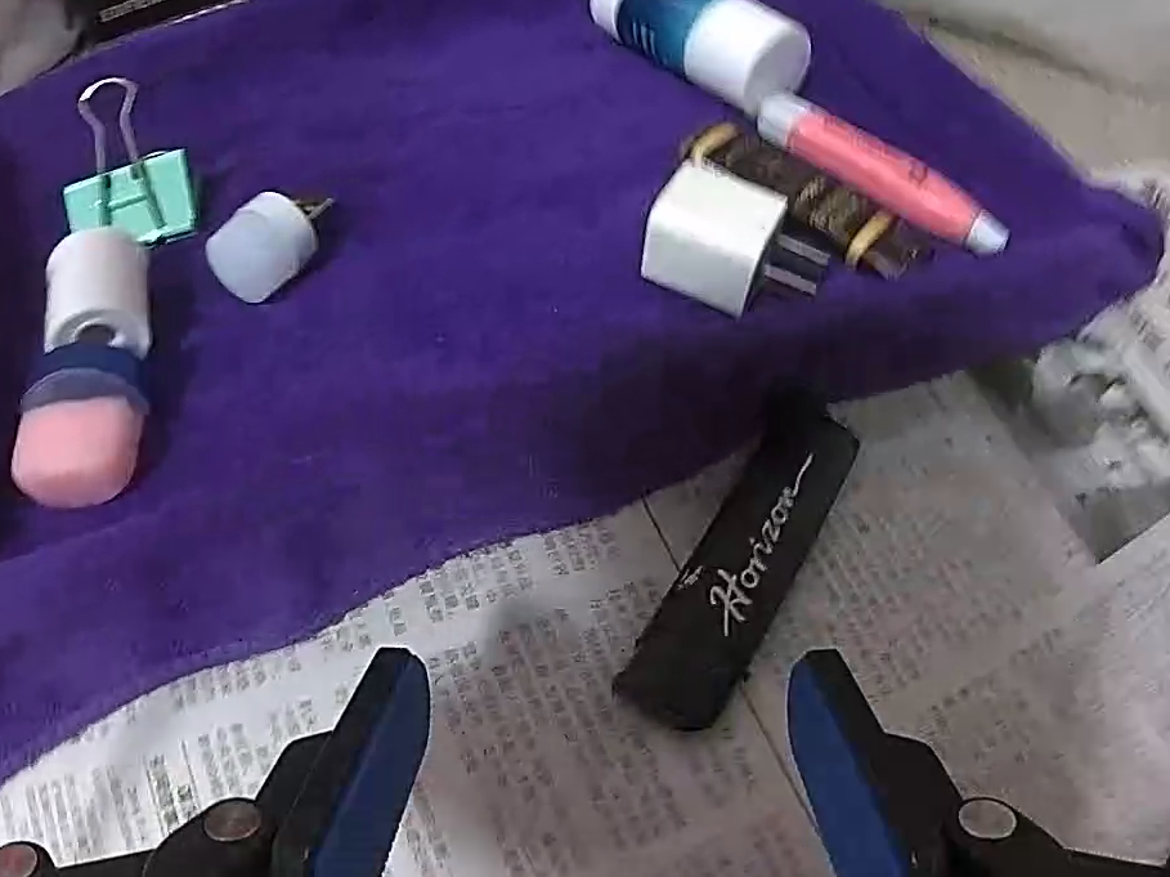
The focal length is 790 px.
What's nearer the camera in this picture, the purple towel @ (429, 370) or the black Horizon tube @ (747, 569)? black Horizon tube
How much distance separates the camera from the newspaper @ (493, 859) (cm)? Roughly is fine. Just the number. 13
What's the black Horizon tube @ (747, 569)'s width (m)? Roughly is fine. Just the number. 0.02
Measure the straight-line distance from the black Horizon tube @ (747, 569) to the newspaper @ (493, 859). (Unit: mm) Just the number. 76
